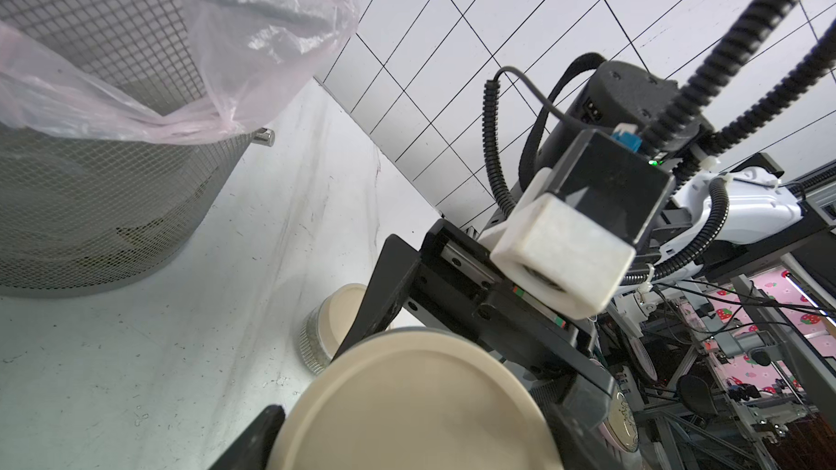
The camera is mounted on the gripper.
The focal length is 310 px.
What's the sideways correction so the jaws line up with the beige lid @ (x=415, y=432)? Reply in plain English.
Maybe 0.1 cm to the right.

